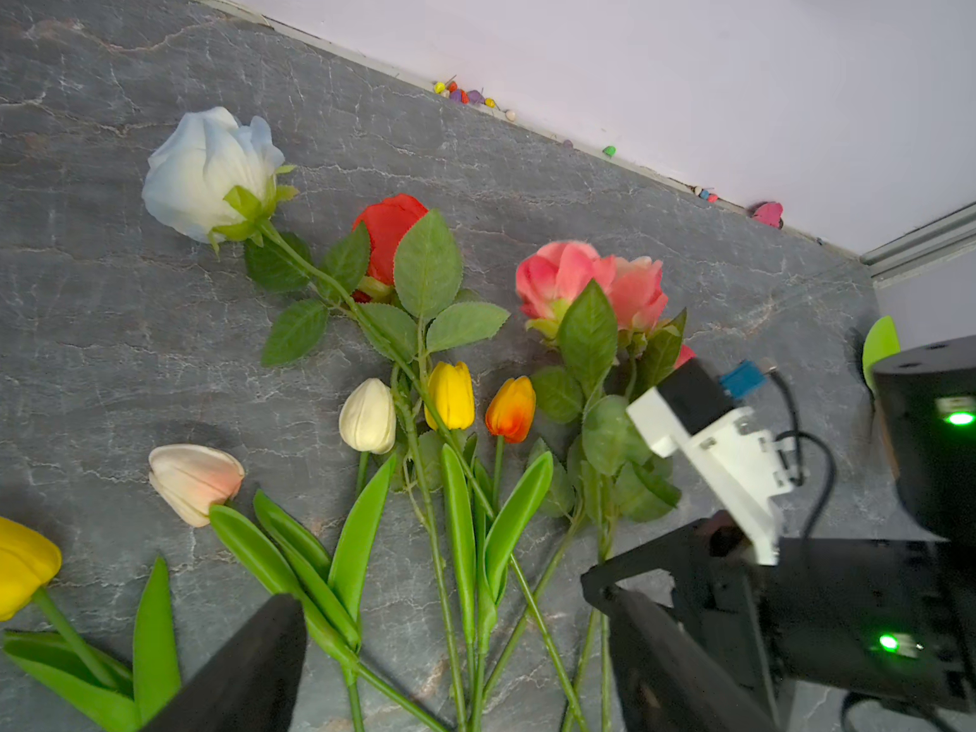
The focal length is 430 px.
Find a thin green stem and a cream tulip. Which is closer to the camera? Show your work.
Thin green stem: pixel (43, 602), depth: about 20.1 cm
Cream tulip: pixel (195, 472), depth: about 22.4 cm
Depths: 20.1 < 22.4
Closer to the camera: thin green stem
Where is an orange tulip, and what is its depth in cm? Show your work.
Position in the image: (511, 412)
Endpoints: (501, 436), (525, 376)
Size in pixels = sqrt((525 - 501)^2 + (436 - 376)^2) = 65 px
Real size: about 4.5 cm
Distance from the camera = focal length * real size / size in pixels = 430 * 4.5 / 65 = 29.8 cm
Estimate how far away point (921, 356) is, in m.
0.149
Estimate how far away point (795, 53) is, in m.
0.379
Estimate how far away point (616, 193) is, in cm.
44.3
